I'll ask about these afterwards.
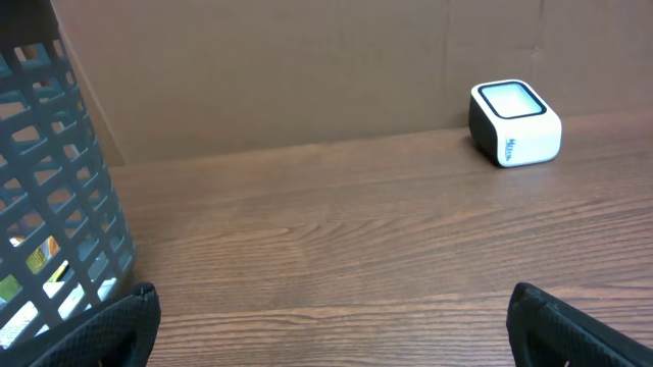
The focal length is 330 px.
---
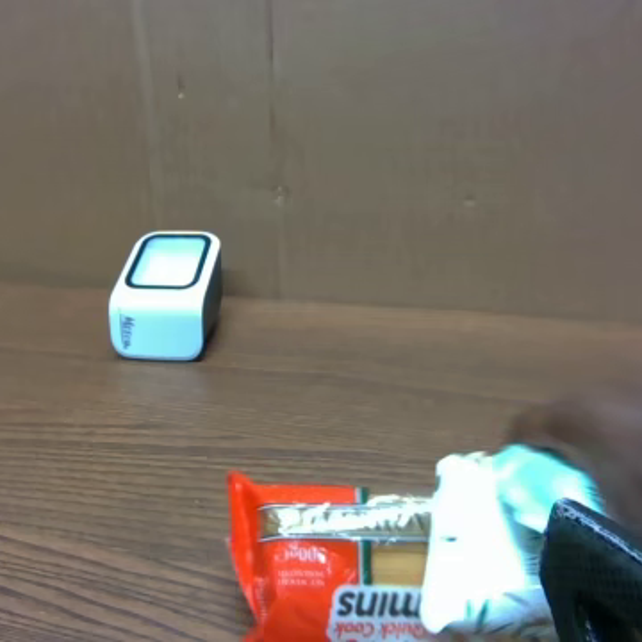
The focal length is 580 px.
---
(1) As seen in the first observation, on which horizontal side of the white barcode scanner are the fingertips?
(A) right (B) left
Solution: (B) left
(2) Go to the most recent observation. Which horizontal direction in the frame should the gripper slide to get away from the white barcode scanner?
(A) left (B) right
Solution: (B) right
